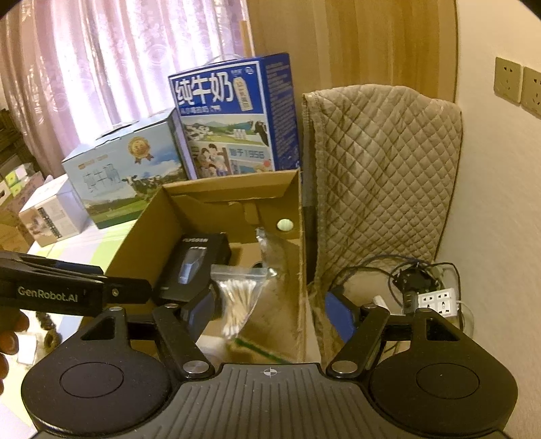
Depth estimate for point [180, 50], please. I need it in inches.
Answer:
40
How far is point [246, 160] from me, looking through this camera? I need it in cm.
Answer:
46
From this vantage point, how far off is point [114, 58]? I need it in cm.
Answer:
95
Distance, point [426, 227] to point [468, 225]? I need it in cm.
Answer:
14
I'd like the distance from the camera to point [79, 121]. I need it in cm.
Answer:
116
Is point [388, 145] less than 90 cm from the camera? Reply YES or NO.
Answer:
YES
